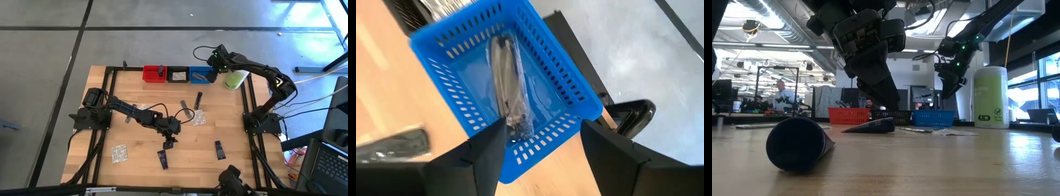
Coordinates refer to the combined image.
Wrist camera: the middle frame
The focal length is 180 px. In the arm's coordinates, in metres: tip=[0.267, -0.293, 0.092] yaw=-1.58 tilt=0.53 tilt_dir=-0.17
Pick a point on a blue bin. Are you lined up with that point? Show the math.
Blue bin: at (562, 70)
Going straight down, the gripper lands at: (530, 126)
Error right in the image ≈ 0.029 m
Error up in the image ≈ 0.057 m
Image right, in the arm's axes = (cos(yaw), sin(yaw)) = (cos(-1.58), sin(-1.58)) = (-0.009, -1.000)
Image up, in the arm's axes = (-sin(yaw), cos(yaw)) = (1.000, -0.009)
Move = error right · image right + error up · image up = 0.029 · (-0.009, -1.000) + 0.057 · (1.000, -0.009) = (0.057, -0.030) m
Target = tip + move = (0.267, -0.293) + (0.057, -0.030) = (0.324, -0.323) m
Distance to move = √(0.057² + (-0.030)²) = 0.064 m
Lined up (within 0.02 m)? 0.064 ≥ 0.02, so no
